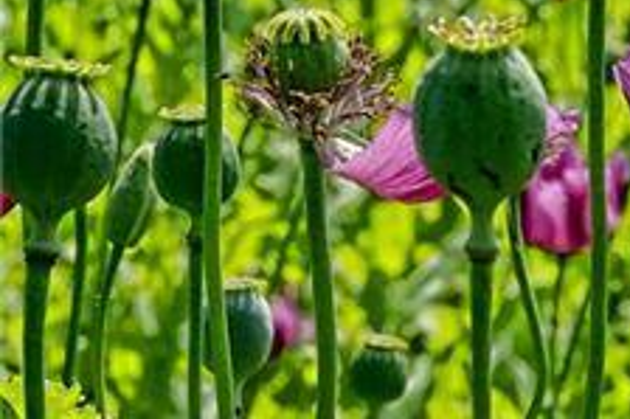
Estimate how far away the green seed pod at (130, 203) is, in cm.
245.1
